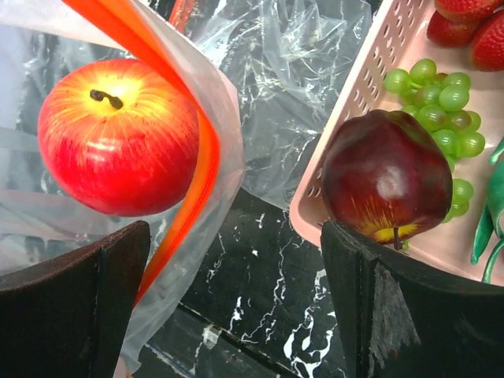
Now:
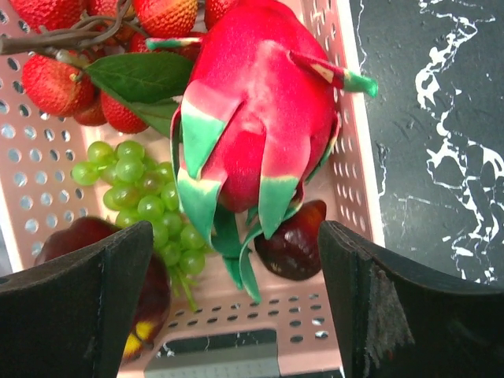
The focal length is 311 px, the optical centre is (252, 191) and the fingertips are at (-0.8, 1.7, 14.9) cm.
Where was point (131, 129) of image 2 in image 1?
[490, 65]
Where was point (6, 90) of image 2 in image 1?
out of view
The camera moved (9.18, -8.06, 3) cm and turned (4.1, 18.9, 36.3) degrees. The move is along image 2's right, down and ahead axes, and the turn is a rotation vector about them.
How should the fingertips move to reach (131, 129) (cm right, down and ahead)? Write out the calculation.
Same point in image 1: (490, 65)
Lens distortion: small
Corrected for the turn = (490, 65) rotated by (-4.1, -18.9, -36.3) degrees = (267, 34)
Shift in x = 267 - 131 = 136 px
Pixels from centre = 267 - 252 = 15 px
Depth = (focal length × move right - pixels from centre × move ahead) / shift = (311 × 9.18 - 15 × 3) / 136 = (2854.98 - 45) / 136 = 2809.98 / 136 = 20.7 cm
Right of the camera = (x - centre x) × depth / focal length = (131 - 252) × 20.7 / 311 = -8.1 cm
Down from the camera = (y - centre y) × depth / focal length = (129 - 191) × 20.7 / 311 = -4.1 cm
From the fingertips = (right, down, depth) - fingertips = (-8.1, -4.1, 20.7) - (-0.8, 1.7, 14.9) = (-7.3, -5.8, 5.8) cm
Between the fingers? no
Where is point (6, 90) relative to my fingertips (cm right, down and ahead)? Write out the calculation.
Same point in image 1: out of view, so can't triangulate
Depth by eye ≈ 18.8 cm
Right of the camera ≈ -15.1 cm
Down from the camera ≈ -6.2 cm
From the fingertips = (right, down, depth) - fingertips = (-15.1, -6.2, 18.8) - (-0.8, 1.7, 14.9) = (-14.3, -7.9, 3.9) cm
Between the fingers? no
